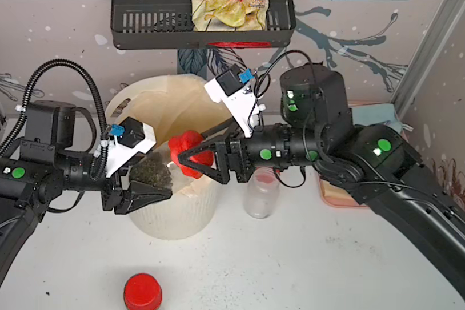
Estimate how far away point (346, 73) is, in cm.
119.5
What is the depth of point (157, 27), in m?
1.093
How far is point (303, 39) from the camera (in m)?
1.101
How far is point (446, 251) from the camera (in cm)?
43.2
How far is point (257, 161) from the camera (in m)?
0.555
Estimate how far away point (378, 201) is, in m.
0.460
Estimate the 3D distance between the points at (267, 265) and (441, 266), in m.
0.517
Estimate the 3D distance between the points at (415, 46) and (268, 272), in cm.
72.8
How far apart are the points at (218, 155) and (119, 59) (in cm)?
69.1
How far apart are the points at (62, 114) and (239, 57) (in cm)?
70.8
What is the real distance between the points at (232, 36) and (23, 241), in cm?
64.9
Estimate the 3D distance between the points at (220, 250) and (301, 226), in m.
0.212
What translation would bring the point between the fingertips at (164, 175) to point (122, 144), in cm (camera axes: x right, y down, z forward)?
-5.5, -4.8, -10.2
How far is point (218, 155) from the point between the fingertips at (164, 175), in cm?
14.9
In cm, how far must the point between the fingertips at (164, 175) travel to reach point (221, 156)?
15.2
